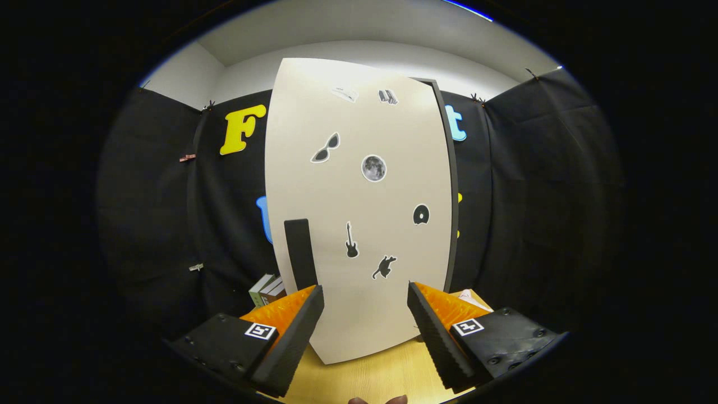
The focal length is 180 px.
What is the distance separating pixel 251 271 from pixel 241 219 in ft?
1.14

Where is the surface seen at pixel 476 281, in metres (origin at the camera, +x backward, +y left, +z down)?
(-1.157, -0.899, 0.663)

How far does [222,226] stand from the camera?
0.78 metres

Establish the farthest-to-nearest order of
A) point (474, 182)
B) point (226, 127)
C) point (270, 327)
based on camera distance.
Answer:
point (474, 182)
point (226, 127)
point (270, 327)

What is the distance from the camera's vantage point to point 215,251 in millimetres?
799

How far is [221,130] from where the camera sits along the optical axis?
0.70 m

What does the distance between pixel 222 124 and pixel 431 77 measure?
1400 millimetres

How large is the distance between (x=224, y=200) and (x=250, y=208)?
0.593 feet

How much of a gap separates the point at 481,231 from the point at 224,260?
1666 millimetres

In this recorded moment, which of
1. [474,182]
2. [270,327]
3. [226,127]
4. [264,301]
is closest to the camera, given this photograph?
[270,327]

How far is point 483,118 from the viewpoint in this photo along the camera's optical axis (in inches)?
38.15

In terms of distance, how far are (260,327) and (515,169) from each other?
1.28 meters

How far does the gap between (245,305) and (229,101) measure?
58.95 inches

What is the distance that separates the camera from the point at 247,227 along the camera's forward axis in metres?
0.82

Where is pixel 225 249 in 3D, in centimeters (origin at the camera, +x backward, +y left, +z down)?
(-80.7, 78.2, 26.0)

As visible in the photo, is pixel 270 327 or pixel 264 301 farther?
pixel 264 301

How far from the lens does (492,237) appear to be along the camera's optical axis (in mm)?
1041

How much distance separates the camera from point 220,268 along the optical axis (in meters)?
0.82

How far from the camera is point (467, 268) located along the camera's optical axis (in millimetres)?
1123

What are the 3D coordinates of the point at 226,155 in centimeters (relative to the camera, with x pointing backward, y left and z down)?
(-74.1, 72.8, -32.8)

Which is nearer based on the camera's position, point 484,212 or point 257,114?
point 257,114

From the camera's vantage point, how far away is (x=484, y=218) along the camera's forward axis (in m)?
1.06
